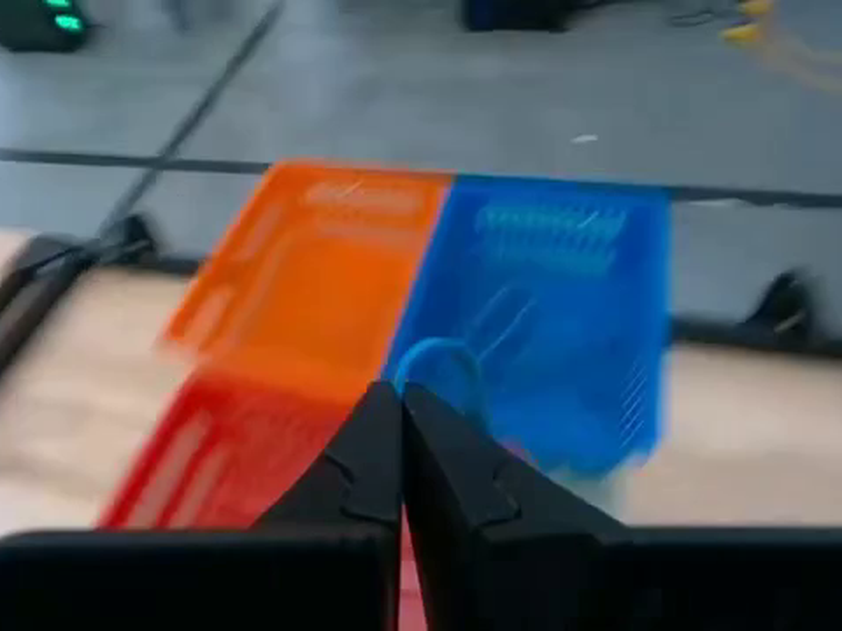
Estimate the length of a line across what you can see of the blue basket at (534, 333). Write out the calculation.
True span ≈ 11.6 cm
Edge pixels: (405, 312), (666, 335)
Span in the image = sqrt((666 - 405)^2 + (335 - 312)^2) = 262 px
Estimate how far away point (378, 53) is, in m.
2.511
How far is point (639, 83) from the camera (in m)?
2.133
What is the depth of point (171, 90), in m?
2.511
